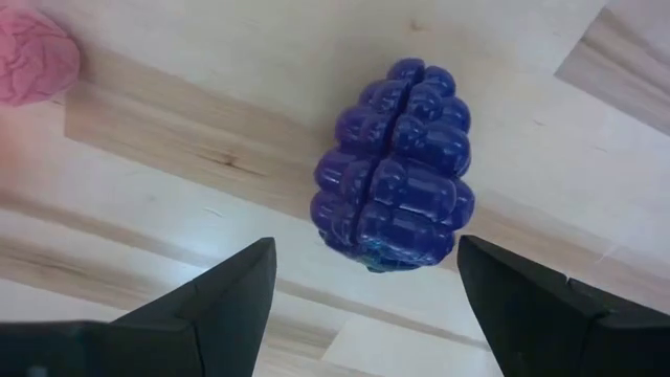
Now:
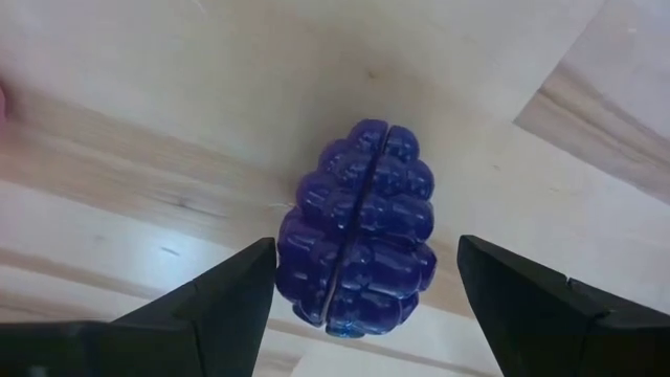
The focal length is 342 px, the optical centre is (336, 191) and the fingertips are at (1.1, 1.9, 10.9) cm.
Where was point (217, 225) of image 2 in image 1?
[259, 185]
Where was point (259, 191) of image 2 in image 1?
[299, 148]
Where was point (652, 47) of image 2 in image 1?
out of view
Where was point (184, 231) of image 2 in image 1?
[230, 192]
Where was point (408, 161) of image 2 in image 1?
[445, 98]
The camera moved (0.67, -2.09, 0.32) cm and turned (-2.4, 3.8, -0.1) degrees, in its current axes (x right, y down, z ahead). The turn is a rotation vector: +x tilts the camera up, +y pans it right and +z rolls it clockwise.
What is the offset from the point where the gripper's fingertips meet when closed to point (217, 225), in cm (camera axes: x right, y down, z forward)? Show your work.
In image 1: (259, 185)
Lens distortion: small
Without the rotation = (259, 185) rotated by (2.4, -3.8, 0.1) degrees = (235, 170)
Parallax in y = 170 - 225 = -55 px
Pixels from centre = 170 - 191 = -21 px
Depth = (focal length * move down - pixels from centre * move ahead) / parallax = (342 * (-2.09) - (-21) * 0.32) / (-55) = (-714.78 - (-6.72)) / (-55) = -708.06 / (-55) = 12.9 cm
Right of the camera = (x - centre x) * depth / focal length = (217 - 336) * 12.9 / 342 = -4.5 cm
Down from the camera = (y - centre y) * depth / focal length = (225 - 191) * 12.9 / 342 = 1.3 cm
From the fingertips = (right, down, depth) - fingertips = (-4.5, 1.3, 12.9) - (1.1, 1.9, 10.9) = (-5.6, -0.6, 2.0) cm
If I closed now, would that point be between the fingertips? no
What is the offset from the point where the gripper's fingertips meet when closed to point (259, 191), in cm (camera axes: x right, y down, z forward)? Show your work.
In image 1: (299, 148)
Lens distortion: small
Without the rotation = (299, 148) rotated by (2.4, -3.8, 0.1) degrees = (276, 133)
Parallax in y = 133 - 191 = -58 px
Pixels from centre = 133 - 191 = -58 px
Depth = (focal length * move down - pixels from centre * move ahead) / parallax = (342 * (-2.09) - (-58) * 0.32) / (-58) = (-714.78 - (-18.56)) / (-58) = -696.22 / (-58) = 12.0 cm
Right of the camera = (x - centre x) * depth / focal length = (259 - 336) * 12.0 / 342 = -2.7 cm
Down from the camera = (y - centre y) * depth / focal length = (191 - 191) * 12.0 / 342 = 0.0 cm
From the fingertips = (right, down, depth) - fingertips = (-2.7, 0.0, 12.0) - (1.1, 1.9, 10.9) = (-3.8, -1.9, 1.1) cm
If I closed now, would that point be between the fingertips? no
